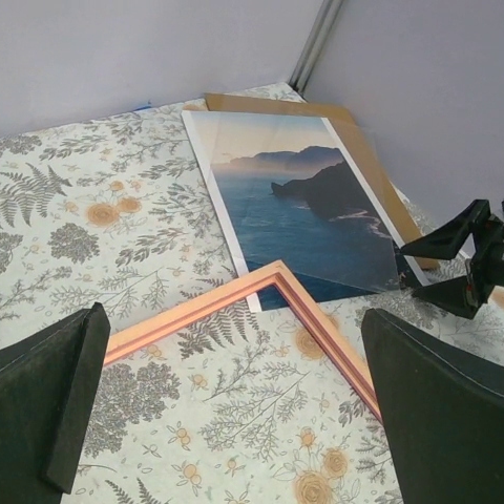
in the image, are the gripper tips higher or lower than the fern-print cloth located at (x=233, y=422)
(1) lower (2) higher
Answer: 2
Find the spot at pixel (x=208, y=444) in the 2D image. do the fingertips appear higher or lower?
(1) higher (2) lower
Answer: 1
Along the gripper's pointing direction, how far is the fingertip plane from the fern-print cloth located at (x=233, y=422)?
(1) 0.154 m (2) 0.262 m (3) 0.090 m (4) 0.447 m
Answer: 3
